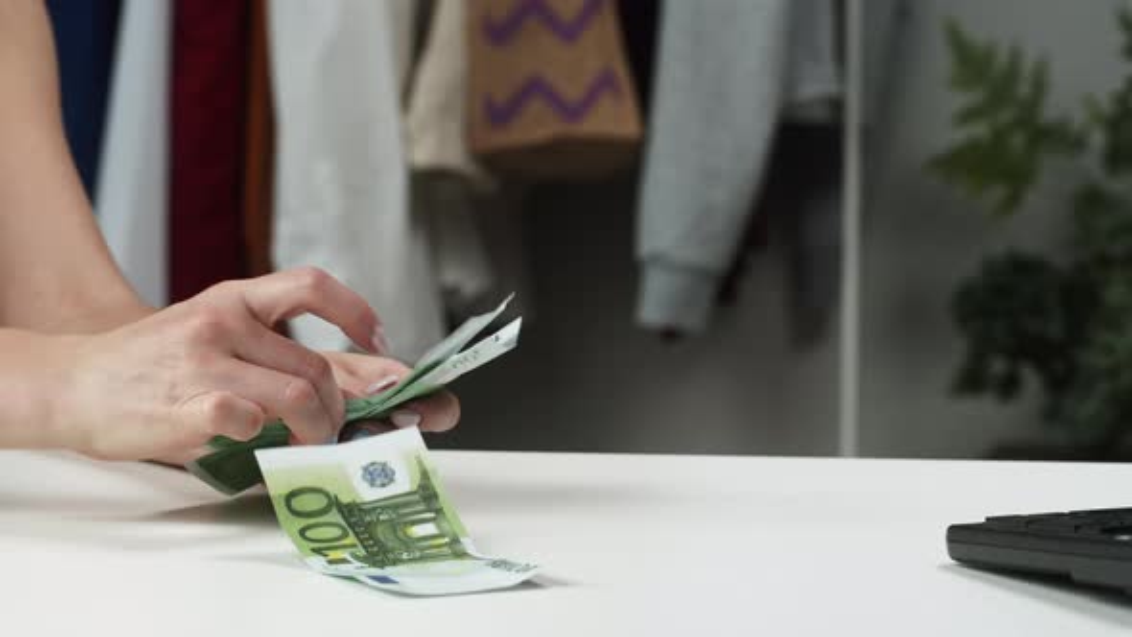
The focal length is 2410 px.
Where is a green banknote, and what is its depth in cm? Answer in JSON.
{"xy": [413, 386], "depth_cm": 98.5}
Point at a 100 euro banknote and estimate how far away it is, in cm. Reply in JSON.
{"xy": [380, 517], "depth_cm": 92.2}
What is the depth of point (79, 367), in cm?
101.4
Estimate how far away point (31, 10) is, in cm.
129.9
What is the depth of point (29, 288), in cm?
125.6
